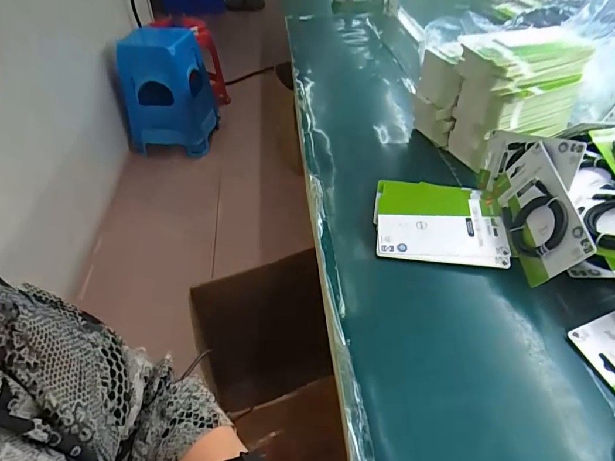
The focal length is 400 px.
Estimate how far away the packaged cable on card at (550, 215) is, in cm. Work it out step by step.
Edges: (513, 163), (566, 270)
Real size: about 16.3 cm
Apparent size = sqrt((566 - 513)^2 + (270 - 163)^2) = 119 px
Depth = focal length * real size / apparent size = 400 * 16.3 / 119 = 54.8 cm
